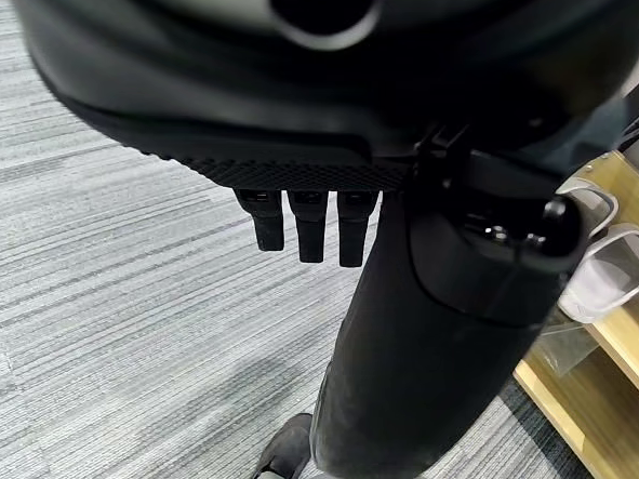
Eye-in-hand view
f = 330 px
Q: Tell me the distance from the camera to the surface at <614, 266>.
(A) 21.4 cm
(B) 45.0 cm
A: B
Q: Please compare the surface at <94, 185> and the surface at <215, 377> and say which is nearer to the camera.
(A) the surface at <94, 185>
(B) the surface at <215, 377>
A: B
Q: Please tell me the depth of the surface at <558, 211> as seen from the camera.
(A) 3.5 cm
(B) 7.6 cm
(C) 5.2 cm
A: C
